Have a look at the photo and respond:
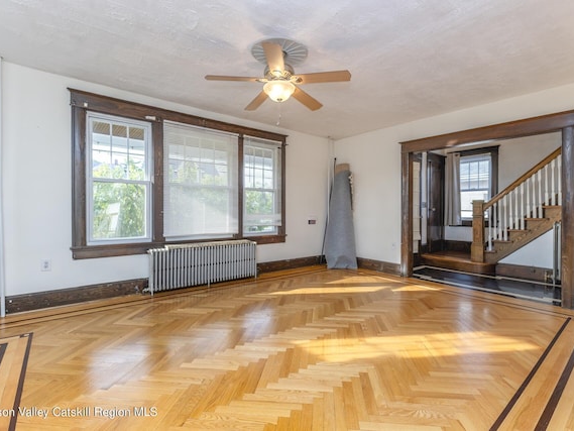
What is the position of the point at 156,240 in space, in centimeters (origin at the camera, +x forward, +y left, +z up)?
(422, 177, -34)

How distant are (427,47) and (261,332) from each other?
118 inches

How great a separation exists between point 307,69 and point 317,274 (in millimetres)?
3353

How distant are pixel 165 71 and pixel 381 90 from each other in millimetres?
2493

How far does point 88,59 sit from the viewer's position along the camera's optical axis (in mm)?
3116

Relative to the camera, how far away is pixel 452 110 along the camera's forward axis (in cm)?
443

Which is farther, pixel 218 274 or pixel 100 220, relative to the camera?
pixel 218 274

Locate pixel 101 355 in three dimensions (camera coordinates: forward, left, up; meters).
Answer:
(2.38, 1.42, -1.07)

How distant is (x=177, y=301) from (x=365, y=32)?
3495 mm

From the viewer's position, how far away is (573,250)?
3.41m

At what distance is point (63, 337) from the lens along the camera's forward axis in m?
2.72

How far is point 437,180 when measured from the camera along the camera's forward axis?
7233 millimetres

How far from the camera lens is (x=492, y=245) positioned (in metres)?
5.58

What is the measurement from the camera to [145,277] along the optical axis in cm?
416

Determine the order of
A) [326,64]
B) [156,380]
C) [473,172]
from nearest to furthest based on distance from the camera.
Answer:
[156,380] → [326,64] → [473,172]

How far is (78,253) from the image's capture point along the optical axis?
366 centimetres

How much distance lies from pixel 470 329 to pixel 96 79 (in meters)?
4.82

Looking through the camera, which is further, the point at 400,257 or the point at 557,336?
the point at 400,257

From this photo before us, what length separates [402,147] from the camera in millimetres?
5132

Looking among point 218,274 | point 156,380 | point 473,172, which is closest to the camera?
point 156,380

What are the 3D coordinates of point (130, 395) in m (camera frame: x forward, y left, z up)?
(1.88, 0.95, -1.09)

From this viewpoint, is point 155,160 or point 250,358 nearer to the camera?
point 250,358

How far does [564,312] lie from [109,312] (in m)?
5.01
